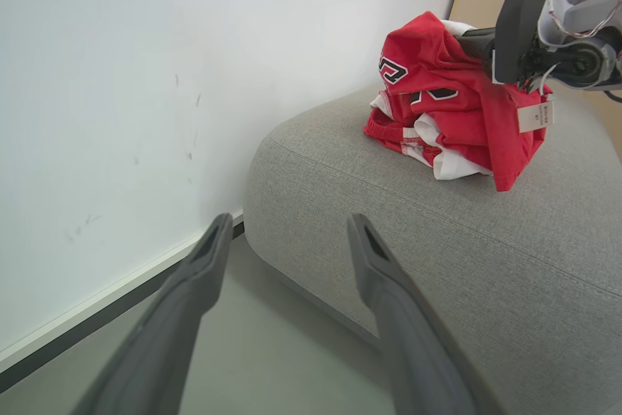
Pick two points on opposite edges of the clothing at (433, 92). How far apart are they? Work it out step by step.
Actual size ≈ 20.4 cm
Edge pixels: (379, 59), (534, 155)
Size in the image = sqrt((534 - 379)^2 + (155 - 59)^2) = 182 px
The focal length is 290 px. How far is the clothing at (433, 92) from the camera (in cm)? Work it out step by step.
Depth = focal length * actual size / size in the image = 290 * 20.4 / 182 = 32.5 cm
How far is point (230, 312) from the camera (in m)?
0.546
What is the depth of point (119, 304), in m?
0.499
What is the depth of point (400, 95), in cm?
36.7
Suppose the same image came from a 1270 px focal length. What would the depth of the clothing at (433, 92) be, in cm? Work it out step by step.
Depth = focal length * actual size / size in the image = 1270 * 20.4 / 182 = 142.4 cm
